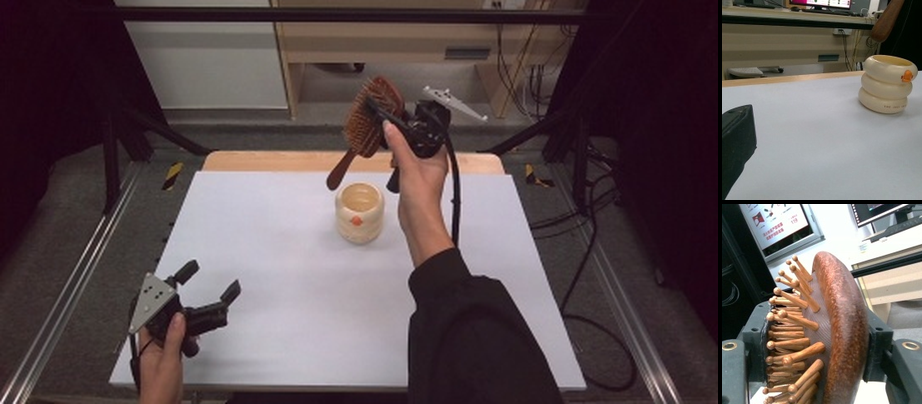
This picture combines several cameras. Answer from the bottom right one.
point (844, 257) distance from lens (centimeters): 129.1
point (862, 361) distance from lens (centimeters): 6.8
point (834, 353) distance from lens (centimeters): 6.7
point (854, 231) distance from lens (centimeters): 147.9
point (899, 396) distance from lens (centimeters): 7.5
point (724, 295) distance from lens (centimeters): 131.1
